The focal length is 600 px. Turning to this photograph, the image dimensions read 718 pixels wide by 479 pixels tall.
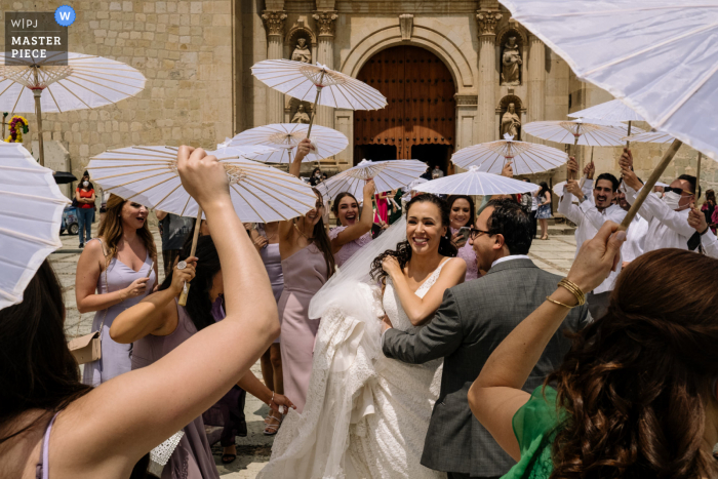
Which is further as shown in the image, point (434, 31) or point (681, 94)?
point (434, 31)

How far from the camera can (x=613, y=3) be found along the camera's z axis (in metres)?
1.59

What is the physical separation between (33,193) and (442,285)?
2502 millimetres

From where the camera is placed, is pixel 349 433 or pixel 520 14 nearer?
pixel 520 14

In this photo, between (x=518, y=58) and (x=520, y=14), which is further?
(x=518, y=58)

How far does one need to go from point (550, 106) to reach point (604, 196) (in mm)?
12422

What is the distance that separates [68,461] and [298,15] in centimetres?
1767

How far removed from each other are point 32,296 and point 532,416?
42.4 inches

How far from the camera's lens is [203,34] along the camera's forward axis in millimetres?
16250

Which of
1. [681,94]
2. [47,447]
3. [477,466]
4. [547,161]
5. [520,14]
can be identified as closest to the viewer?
[47,447]

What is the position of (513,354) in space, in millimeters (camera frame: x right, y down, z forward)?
(388, 289, 1520)

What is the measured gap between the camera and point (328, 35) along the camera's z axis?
55.7 ft

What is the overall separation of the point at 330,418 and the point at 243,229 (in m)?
2.60

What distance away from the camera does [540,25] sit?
62.0 inches

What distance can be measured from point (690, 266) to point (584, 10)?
0.77 metres

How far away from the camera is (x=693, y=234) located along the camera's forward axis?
5449 millimetres

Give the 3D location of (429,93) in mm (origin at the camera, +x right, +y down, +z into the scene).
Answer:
(2106, -4365, 18125)

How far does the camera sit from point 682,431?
110 cm

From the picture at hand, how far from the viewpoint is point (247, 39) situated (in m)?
17.5

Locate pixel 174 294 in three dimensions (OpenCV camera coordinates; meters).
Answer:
(-0.85, 0.26, 2.80)

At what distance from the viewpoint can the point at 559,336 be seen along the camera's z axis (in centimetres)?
281

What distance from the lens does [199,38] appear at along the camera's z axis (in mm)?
16297

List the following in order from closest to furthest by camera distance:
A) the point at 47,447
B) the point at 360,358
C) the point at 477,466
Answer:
the point at 47,447
the point at 477,466
the point at 360,358
